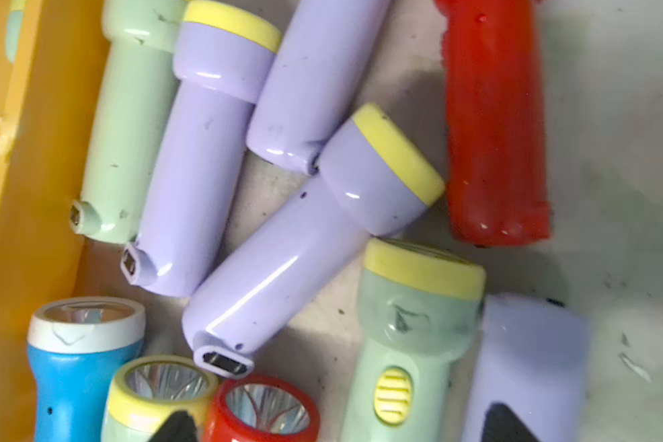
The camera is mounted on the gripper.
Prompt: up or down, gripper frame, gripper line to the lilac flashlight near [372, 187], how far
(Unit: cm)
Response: Go 0.5 cm up.

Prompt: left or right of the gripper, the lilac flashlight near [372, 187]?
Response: right

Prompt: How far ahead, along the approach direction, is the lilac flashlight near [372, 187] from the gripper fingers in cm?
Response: Roughly 8.7 cm ahead of the tips.

